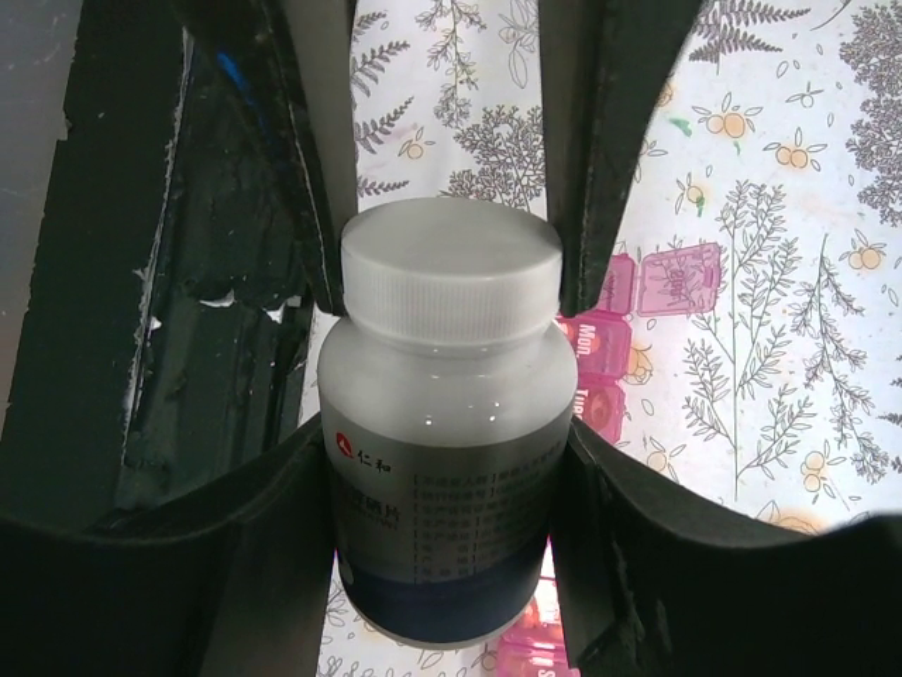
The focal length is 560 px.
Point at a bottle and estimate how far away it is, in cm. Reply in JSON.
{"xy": [446, 377], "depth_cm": 9.1}
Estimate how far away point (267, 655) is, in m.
0.08
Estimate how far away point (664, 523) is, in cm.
7.1
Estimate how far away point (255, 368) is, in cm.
25.8
